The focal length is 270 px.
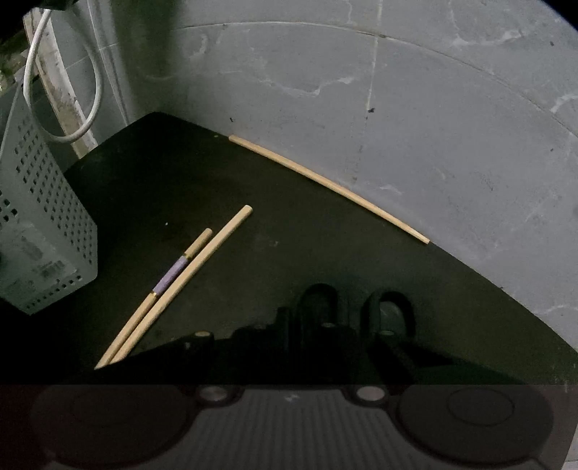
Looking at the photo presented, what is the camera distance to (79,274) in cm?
17.2

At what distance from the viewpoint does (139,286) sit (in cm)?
18.2

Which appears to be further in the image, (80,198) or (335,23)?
(80,198)

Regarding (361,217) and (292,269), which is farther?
(361,217)

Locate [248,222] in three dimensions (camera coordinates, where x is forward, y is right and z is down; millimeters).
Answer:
(217, -36, -24)

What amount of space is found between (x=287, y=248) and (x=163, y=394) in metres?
0.155

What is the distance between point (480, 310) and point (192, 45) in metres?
0.364

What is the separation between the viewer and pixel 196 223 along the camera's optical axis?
0.219 m

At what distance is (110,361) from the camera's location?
0.146 meters

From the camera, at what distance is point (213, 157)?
0.275 m

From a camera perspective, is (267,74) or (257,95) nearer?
(267,74)

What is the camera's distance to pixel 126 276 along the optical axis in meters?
0.188

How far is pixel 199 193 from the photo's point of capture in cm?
24.1

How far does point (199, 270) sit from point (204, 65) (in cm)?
21.3

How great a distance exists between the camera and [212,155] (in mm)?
278

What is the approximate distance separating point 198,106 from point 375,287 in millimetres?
288

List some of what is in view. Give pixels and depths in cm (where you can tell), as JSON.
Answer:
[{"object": "grey marble wall", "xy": [397, 108], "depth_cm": 14.8}, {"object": "white cable", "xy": [61, 90]}, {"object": "dark table", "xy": [181, 180], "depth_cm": 25.5}]

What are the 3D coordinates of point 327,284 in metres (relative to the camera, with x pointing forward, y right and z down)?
(0.181, 0.024, 0.022)
